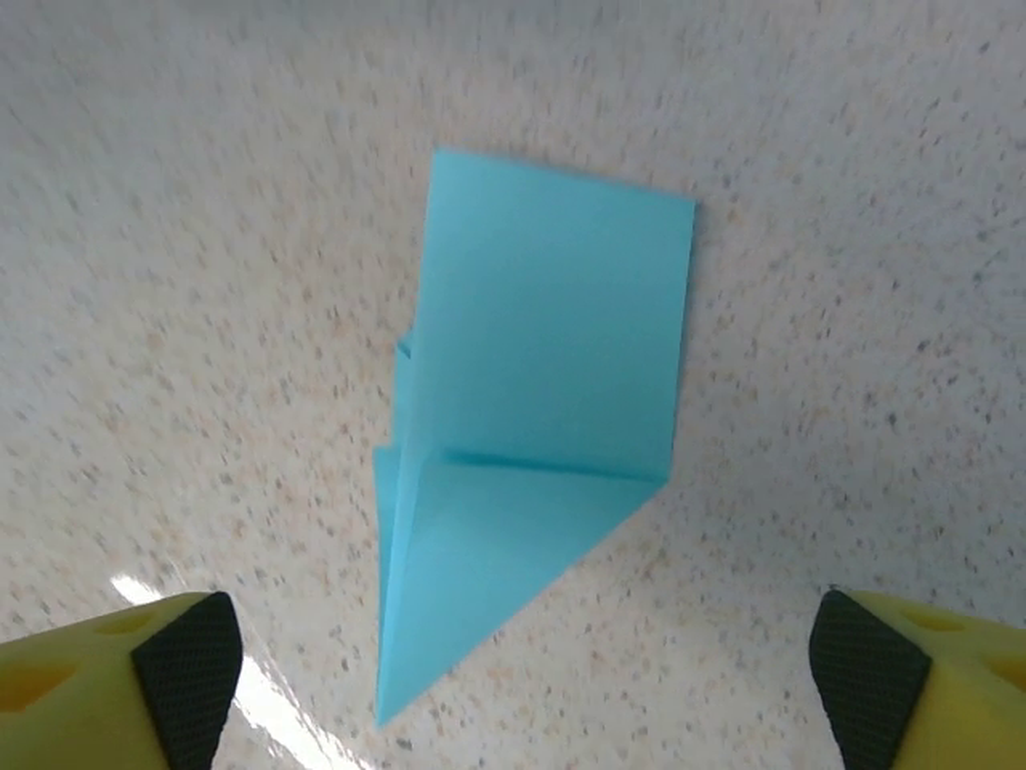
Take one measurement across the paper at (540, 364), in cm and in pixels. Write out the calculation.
True span ≈ 17.4 cm
Opposite edges: (486, 637), (579, 175)
Apparent span = √((579 - 486)² + (637 - 175)²) = 471 px
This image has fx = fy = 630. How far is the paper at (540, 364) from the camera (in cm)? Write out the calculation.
Distance from the camera = focal length · true span / apparent span = 630 · 17.4 / 471 = 23.3 cm
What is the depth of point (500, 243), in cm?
23.0
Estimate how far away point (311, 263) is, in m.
0.255
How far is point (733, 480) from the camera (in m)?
0.230
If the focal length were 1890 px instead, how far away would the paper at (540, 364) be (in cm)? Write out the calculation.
Distance from the camera = focal length · true span / apparent span = 1890 · 17.4 / 471 = 69.8 cm
